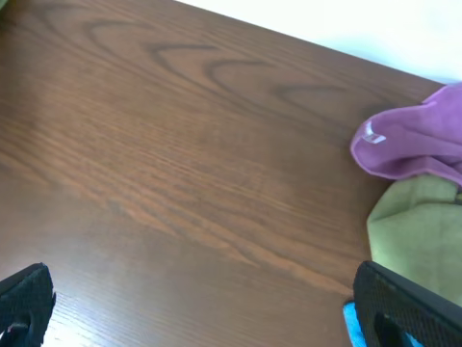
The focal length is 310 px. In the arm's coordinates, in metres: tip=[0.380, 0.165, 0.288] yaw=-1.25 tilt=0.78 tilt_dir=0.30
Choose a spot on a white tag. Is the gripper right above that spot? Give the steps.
White tag: at (372, 138)
Going straight down, the gripper lands at: (194, 287)
Offset right in the picture ~ 0.237 m
Offset up in the picture ~ 0.188 m
Picture right, in the arm's axes = (cos(yaw), sin(yaw)) = (cos(-1.25), sin(-1.25)) = (0.315, -0.949)
Picture up, in the arm's axes = (-sin(yaw), cos(yaw)) = (0.949, 0.315)
Move = offset right * picture right + offset up * picture up = 0.237 * (0.315, -0.949) + 0.188 * (0.949, 0.315) = (0.253, -0.166) m
Target = tip + move = (0.380, 0.165) + (0.253, -0.166) = (0.633, -0.001) m
Distance to move = sqrt(0.253**2 + (-0.166)**2) = 0.303 m
Lined up (within 0.02 m)? 0.303 >= 0.02, so no
